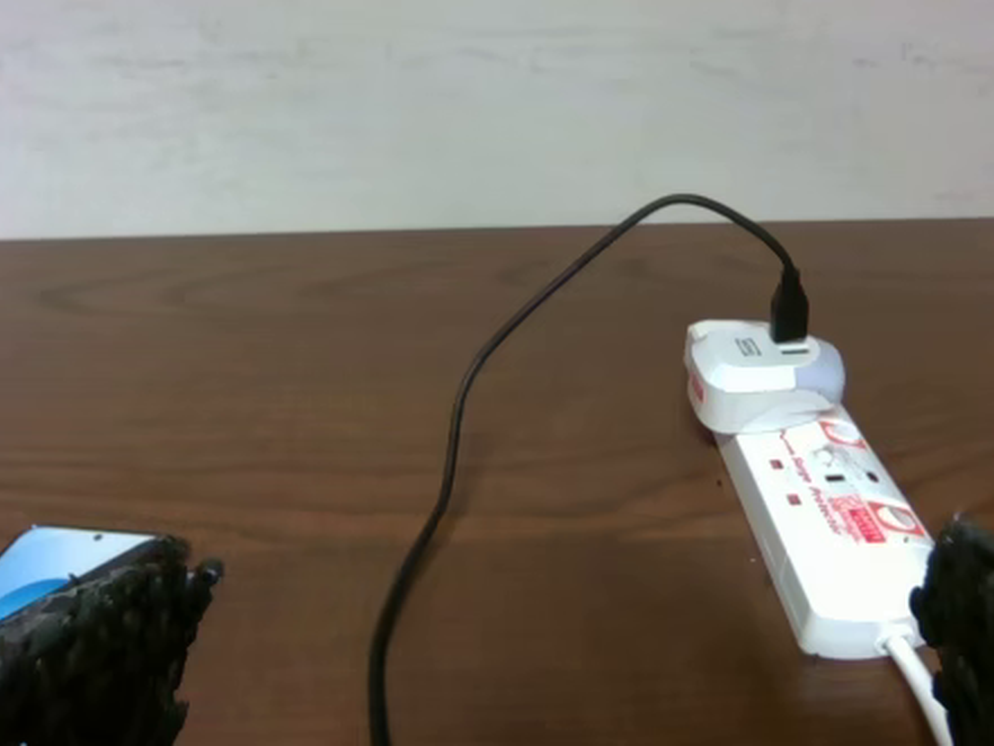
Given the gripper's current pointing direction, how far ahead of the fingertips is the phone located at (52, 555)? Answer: 0.168 m.
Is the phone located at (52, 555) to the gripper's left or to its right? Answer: Left.
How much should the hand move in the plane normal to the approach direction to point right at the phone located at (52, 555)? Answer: Left: 0.208 m / down: 0.142 m.
